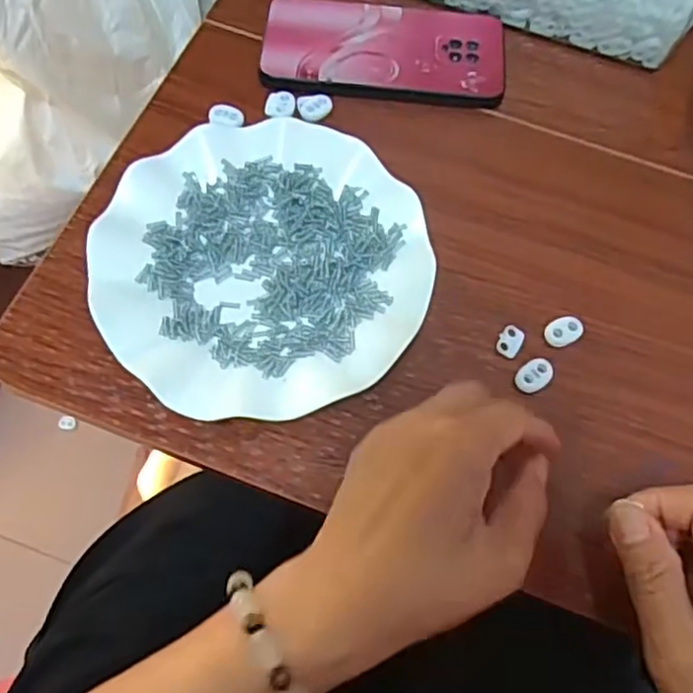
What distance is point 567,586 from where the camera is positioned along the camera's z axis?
1.093ft

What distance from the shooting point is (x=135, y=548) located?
0.451m

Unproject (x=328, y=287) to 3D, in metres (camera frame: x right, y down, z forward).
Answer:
(-0.010, -0.034, 0.383)

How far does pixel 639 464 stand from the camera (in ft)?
1.173

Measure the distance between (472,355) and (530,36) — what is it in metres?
0.259

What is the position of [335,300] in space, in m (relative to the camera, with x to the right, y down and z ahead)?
(-0.006, -0.026, 0.379)

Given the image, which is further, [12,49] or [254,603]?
[12,49]

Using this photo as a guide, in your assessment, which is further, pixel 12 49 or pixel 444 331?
pixel 12 49

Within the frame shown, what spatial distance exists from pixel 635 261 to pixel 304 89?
23.8 centimetres

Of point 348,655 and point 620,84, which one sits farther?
point 620,84

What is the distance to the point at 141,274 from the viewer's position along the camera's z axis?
37.3 cm

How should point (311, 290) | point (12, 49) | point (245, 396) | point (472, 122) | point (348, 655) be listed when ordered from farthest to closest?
point (12, 49)
point (472, 122)
point (311, 290)
point (245, 396)
point (348, 655)

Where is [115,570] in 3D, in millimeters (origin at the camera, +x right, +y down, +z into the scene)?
(-154, 149, 445)

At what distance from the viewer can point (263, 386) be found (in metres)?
0.348

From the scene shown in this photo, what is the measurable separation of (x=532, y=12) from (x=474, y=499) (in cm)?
36.9

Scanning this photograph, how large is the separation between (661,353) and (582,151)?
14.7 centimetres

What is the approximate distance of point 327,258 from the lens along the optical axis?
0.390 meters

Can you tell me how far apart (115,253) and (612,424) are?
29.0 cm

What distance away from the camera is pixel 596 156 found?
44.1 centimetres

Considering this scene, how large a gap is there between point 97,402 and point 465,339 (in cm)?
20.8

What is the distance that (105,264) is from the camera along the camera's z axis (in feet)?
1.205

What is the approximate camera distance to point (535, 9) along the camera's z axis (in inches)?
18.24

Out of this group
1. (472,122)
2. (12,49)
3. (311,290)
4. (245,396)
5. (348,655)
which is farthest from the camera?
(12,49)
